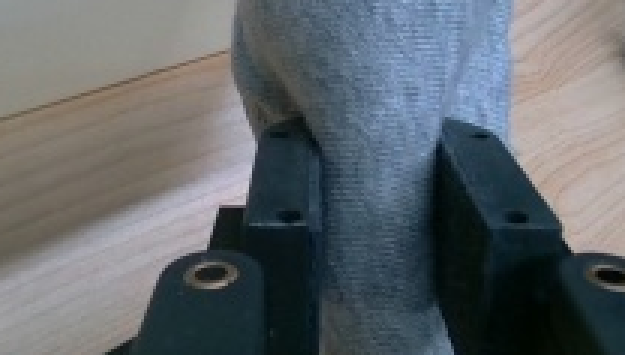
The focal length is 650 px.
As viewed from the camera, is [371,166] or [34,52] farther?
[34,52]

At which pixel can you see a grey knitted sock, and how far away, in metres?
(392, 58), 0.085 metres

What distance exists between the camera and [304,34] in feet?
0.280

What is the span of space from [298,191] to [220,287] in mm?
18

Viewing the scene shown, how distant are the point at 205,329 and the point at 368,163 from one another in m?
0.036

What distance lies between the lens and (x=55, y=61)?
0.549 feet

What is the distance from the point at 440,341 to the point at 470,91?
3.8 centimetres

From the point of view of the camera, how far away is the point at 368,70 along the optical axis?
85mm

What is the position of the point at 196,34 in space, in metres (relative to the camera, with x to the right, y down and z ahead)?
(-0.036, -0.044, 0.199)

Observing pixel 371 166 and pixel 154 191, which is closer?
pixel 371 166

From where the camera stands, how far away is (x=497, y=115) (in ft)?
0.353

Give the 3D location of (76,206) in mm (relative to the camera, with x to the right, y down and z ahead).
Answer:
(-65, 8, 181)

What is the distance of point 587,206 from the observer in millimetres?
268

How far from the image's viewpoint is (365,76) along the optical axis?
85 mm

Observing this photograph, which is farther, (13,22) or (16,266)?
(16,266)

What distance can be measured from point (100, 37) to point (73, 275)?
63 millimetres

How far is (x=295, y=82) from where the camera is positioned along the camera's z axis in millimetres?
90

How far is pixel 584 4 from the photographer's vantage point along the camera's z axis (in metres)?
0.340
